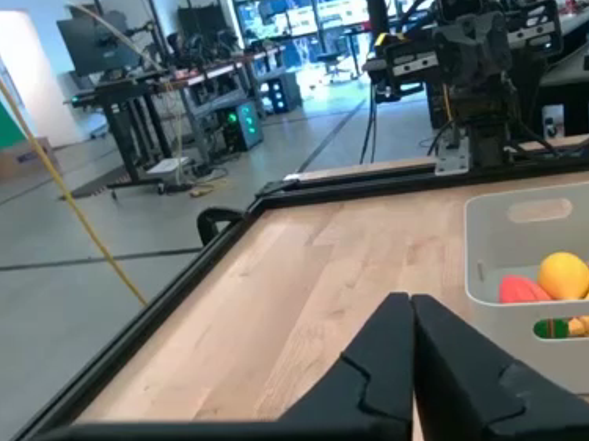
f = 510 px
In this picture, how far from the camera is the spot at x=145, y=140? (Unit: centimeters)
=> 470cm
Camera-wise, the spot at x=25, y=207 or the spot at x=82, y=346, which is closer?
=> the spot at x=82, y=346
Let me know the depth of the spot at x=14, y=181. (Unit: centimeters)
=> 601cm
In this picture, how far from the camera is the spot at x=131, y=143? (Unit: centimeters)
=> 454cm
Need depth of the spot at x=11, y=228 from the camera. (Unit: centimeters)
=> 464cm
